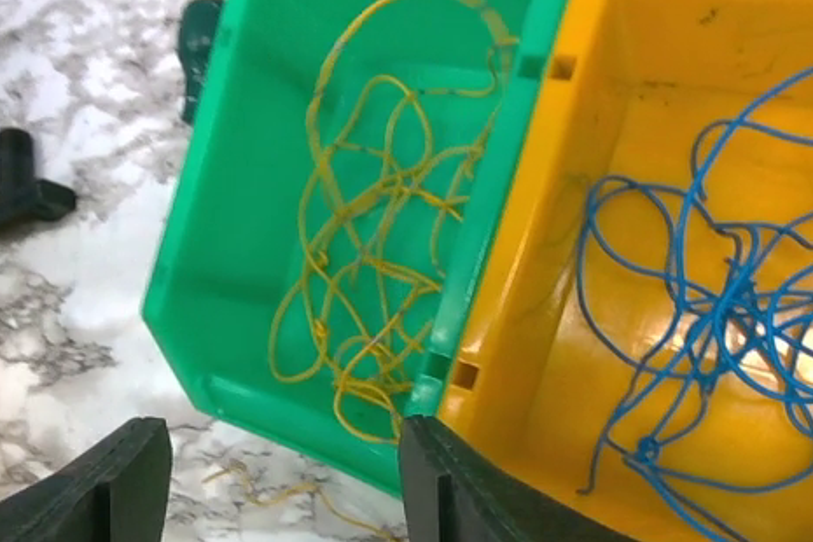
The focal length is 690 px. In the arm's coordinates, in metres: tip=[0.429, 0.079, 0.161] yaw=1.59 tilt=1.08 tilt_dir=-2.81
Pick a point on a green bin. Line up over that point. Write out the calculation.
Green bin: at (217, 264)
Spot straight below the gripper: (473, 424)
Gap right in the picture ≈ -0.083 m
Gap up in the picture ≈ 0.064 m
Picture right, in the arm's axes = (cos(yaw), sin(yaw)) = (cos(1.59), sin(1.59)) = (-0.019, 1.000)
Picture up, in the arm's axes = (-sin(yaw), cos(yaw)) = (-1.000, -0.019)
Move = gap right × picture right + gap up × picture up = -0.083 × (-0.019, 1.000) + 0.064 × (-1.000, -0.019) = (-0.062, -0.084) m
Goal = tip + move = (0.429, 0.079) + (-0.062, -0.084) = (0.367, -0.005) m
Length of the move = √((-0.062)² + (-0.084)²) = 0.104 m
Lined up to begin with (within 0.02 m)? 0.104 ≥ 0.02, so no
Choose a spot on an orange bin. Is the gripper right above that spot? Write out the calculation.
Orange bin: at (656, 93)
Spot straight below the gripper: (473, 424)
Gap right in the picture ≈ 0.074 m
Gap up in the picture ≈ 0.114 m
Picture right, in the arm's axes = (cos(yaw), sin(yaw)) = (cos(1.59), sin(1.59)) = (-0.019, 1.000)
Picture up, in the arm's axes = (-sin(yaw), cos(yaw)) = (-1.000, -0.019)
Move = gap right × picture right + gap up × picture up = 0.074 × (-0.019, 1.000) + 0.114 × (-1.000, -0.019) = (-0.115, 0.072) m
Goal = tip + move = (0.429, 0.079) + (-0.115, 0.072) = (0.314, 0.151) m
Length of the move = √((-0.115)² + 0.072²) = 0.136 m
Lined up (within 0.02 m)? 0.136 ≥ 0.02, so no
